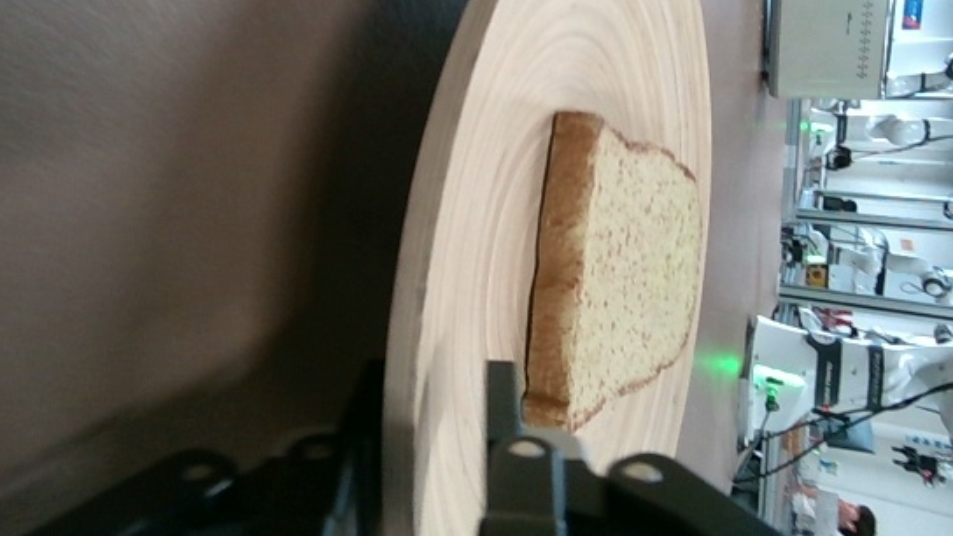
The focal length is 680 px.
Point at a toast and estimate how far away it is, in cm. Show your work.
Location: (628, 268)
Edge pixels: (600, 412), (631, 142)
Size in pixels = √((631 - 600)² + (412 - 142)²) = 272 px
Physical size ≈ 10.9 cm
Distance from the camera = focal length · physical size / size in pixels = 680 · 10.9 / 272 = 27.2 cm
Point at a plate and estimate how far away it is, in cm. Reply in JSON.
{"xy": [584, 6], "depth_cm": 24.3}
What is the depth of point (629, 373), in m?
0.295
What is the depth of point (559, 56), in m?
0.239
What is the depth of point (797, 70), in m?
1.078
